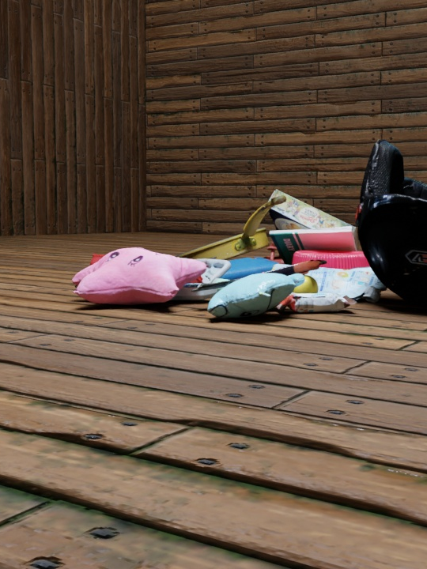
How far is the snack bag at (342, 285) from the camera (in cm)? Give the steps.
Endpoints: (315, 281), (384, 285)
Physical size ≈ 10.8 cm
Size in pixels = sqrt((384 - 315)^2 + (285 - 281)^2) = 69 px
Focal length ≈ 730 px
Distance from the camera = focal length * physical size / size in pixels = 730 * 10.8 / 69 = 114.3 cm
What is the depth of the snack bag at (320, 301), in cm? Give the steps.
Endpoints: (280, 302), (355, 303)
Physical size ≈ 10.1 cm
Size in pixels = sqrt((355 - 280)^2 + (303 - 302)^2) = 75 px
Distance from the camera = focal length * physical size / size in pixels = 730 * 10.1 / 75 = 98.3 cm
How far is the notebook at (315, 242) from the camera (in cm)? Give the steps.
Endpoints: (275, 246), (358, 242)
Physical size ≈ 15.9 cm
Size in pixels = sqrt((358 - 275)^2 + (246 - 242)^2) = 83 px
Distance from the camera = focal length * physical size / size in pixels = 730 * 15.9 / 83 = 139.8 cm
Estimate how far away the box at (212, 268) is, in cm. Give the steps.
Endpoints: (90, 262), (228, 269)
Physical size ≈ 22.9 cm
Size in pixels = sqrt((228 - 90)^2 + (269 - 262)^2) = 138 px
Distance from the camera = focal length * physical size / size in pixels = 730 * 22.9 / 138 = 121.1 cm
